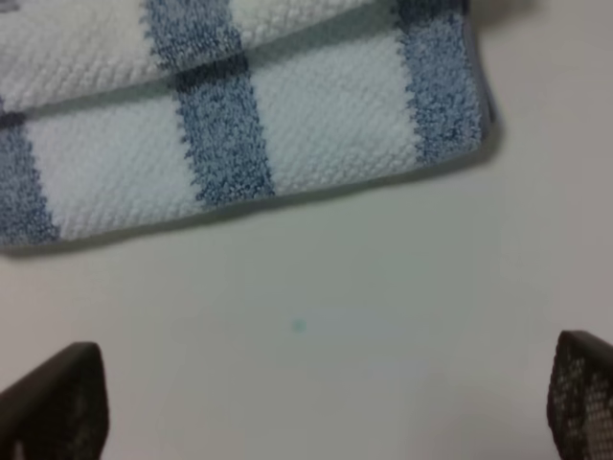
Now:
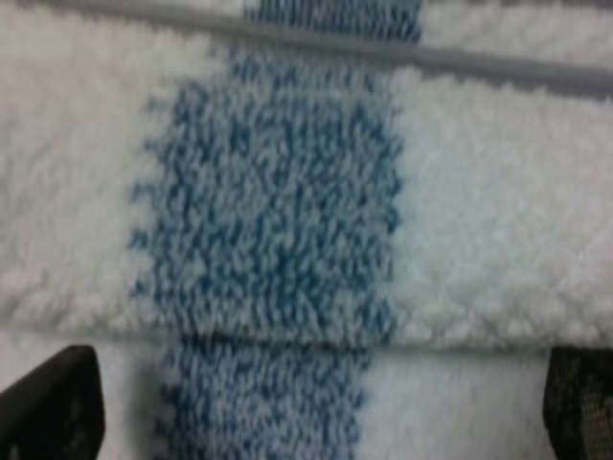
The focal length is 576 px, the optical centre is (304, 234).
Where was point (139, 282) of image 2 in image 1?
[151, 49]
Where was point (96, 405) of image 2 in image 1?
on the gripper
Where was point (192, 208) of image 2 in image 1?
[161, 19]
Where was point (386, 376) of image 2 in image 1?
[257, 79]
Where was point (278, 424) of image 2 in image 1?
[223, 111]
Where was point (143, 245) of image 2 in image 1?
[148, 36]
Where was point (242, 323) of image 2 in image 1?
[190, 54]
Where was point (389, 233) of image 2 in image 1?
[226, 5]
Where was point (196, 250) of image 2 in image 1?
[166, 32]
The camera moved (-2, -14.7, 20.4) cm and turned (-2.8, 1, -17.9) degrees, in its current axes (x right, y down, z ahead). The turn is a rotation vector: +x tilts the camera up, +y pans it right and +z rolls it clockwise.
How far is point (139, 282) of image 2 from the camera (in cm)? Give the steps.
Match in image 1: (151, 49)
Lens distortion: small
Corrected for the turn = (151, 49) rotated by (2.8, -1, 17.9) degrees = (208, -24)
Disparity in y = -24 − 282 = -306 px
Pixels from centre = -24 − 234 = -258 px
Depth = (focal length × move down − pixels from centre × move ahead) ÷ disparity = (576 × (-14.7) − (-258) × 20.4) ÷ (-306) = (-8467.2 − (-5263.2)) ÷ (-306) = -3204 ÷ (-306) = 10.5 cm
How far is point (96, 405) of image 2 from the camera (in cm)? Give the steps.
Match in image 1: it moves with the camera, so can't triangulate
Depth ≈ 11.6 cm
